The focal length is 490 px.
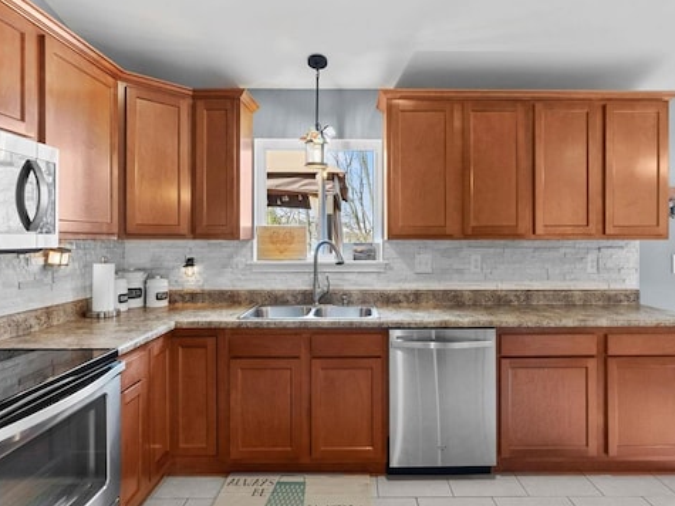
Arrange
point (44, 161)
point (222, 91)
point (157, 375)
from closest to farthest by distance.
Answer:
1. point (44, 161)
2. point (157, 375)
3. point (222, 91)

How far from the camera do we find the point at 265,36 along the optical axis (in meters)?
2.77

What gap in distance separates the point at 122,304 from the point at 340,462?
1.63 metres

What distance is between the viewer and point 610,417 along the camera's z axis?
8.73 ft

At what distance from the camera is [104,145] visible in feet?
8.68

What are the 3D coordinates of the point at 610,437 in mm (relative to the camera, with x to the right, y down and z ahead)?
(1521, 1024, 2664)

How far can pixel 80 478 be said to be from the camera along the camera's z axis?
184 centimetres

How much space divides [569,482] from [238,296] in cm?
232

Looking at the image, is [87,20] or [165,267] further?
[165,267]

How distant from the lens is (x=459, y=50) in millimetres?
2832

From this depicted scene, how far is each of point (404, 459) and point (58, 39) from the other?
267 cm

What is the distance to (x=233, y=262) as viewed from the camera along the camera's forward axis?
348 cm

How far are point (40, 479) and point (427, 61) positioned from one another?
277 cm

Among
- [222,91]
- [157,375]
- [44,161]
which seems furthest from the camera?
[222,91]

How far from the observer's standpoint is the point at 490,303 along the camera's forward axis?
3.33m

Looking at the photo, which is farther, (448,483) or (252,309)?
(252,309)

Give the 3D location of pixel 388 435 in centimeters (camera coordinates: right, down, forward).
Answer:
(29, 101, 273)

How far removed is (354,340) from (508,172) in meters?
1.41

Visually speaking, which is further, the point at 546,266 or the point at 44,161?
the point at 546,266

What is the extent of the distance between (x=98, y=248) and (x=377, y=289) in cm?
183

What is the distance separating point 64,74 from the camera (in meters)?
2.28

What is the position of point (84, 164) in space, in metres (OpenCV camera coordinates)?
(-1.23, -0.44, 2.46)

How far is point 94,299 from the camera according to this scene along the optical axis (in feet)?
9.50
